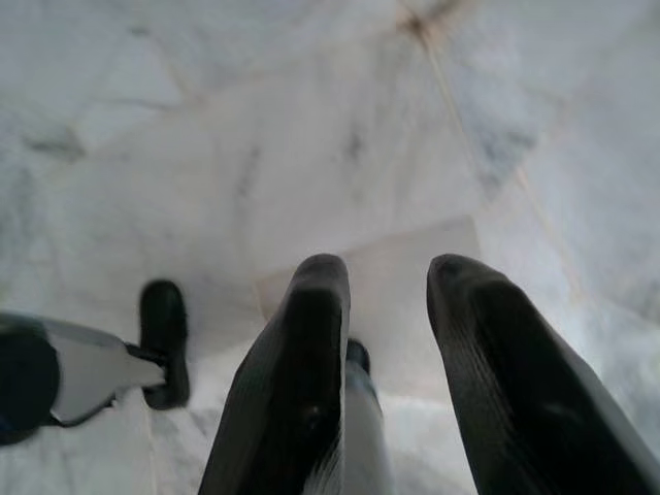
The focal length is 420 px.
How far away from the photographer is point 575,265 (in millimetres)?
589

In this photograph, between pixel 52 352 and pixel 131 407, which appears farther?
pixel 131 407

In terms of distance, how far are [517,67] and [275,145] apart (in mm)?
386

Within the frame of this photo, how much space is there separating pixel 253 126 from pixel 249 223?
155mm

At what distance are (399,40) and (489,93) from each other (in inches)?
6.33

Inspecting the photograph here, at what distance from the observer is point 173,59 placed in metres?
0.69

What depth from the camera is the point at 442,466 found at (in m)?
0.59

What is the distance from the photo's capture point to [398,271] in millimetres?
616

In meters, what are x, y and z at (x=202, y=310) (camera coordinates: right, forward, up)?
(-0.195, 0.644, -0.109)

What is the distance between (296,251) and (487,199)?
0.969 feet

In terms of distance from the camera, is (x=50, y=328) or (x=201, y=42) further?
(x=201, y=42)

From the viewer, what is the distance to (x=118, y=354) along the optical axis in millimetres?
452

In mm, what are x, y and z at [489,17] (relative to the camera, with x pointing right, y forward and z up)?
(249, 631, 345)

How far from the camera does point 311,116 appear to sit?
64.8 centimetres

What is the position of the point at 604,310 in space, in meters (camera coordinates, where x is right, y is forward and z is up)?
(0.393, 0.579, -0.099)

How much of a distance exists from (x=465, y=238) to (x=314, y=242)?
22.6 centimetres

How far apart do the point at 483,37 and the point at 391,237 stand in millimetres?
338

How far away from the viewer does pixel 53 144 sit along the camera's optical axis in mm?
706

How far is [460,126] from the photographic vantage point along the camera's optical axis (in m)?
0.62

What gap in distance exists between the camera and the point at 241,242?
25.42 inches
